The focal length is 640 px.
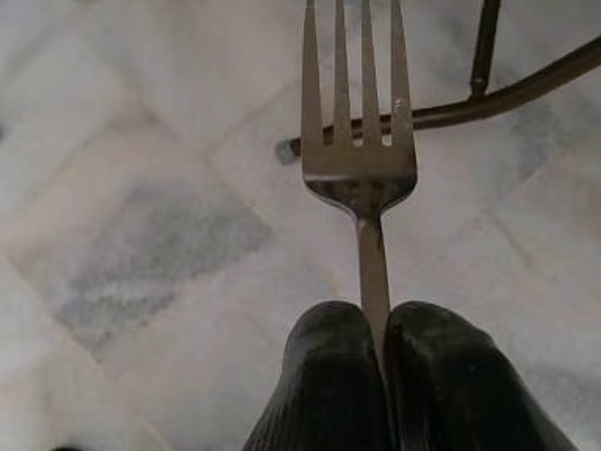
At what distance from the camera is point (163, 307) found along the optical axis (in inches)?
27.21

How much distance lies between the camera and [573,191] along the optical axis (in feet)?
2.395

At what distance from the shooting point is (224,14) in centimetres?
84.6

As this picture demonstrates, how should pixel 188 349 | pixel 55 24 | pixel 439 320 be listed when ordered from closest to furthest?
1. pixel 439 320
2. pixel 188 349
3. pixel 55 24

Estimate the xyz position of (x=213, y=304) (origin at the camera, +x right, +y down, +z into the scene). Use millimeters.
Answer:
(-98, 88, 691)

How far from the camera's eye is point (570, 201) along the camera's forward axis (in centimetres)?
72.6

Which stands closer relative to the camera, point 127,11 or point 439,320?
point 439,320

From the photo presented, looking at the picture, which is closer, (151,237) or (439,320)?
(439,320)

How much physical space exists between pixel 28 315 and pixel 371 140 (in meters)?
0.656

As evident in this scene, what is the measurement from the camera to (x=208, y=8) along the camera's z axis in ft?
2.793

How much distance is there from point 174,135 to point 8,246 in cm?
23.5

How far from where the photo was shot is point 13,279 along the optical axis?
2.314 feet

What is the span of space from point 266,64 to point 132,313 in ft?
1.160

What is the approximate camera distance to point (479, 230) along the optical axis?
0.715 metres

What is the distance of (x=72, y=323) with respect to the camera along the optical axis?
2.253 ft

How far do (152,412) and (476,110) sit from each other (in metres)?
0.445

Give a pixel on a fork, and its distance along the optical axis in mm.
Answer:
[360, 165], 128 mm

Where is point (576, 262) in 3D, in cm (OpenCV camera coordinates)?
(30.5, 4.1, 70.1)
